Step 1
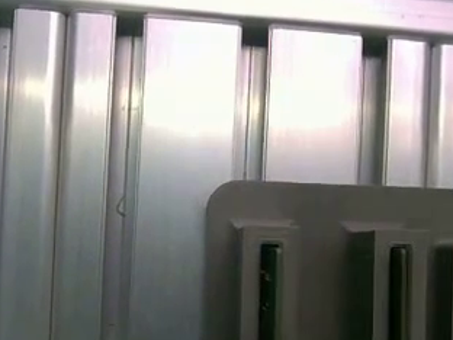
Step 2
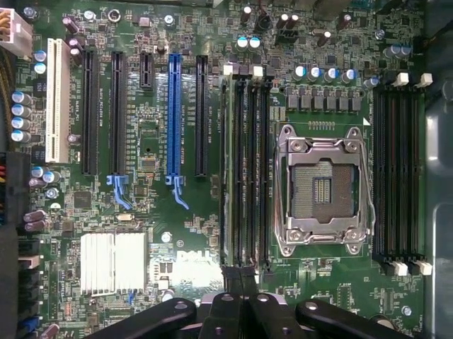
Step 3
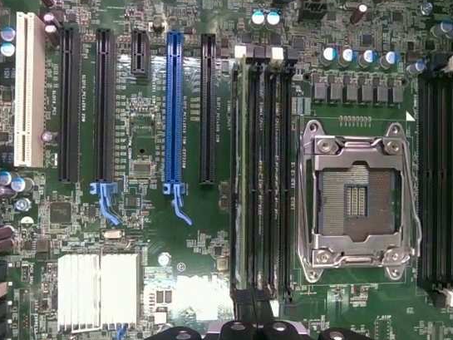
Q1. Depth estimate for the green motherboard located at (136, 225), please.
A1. 20.0 cm

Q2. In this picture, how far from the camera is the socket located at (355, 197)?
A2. 20.7 cm

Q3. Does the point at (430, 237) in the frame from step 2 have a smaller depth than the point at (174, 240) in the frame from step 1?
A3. no

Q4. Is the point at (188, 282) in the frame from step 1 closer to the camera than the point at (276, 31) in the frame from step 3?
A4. yes

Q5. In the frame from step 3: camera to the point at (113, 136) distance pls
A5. 20.2 cm

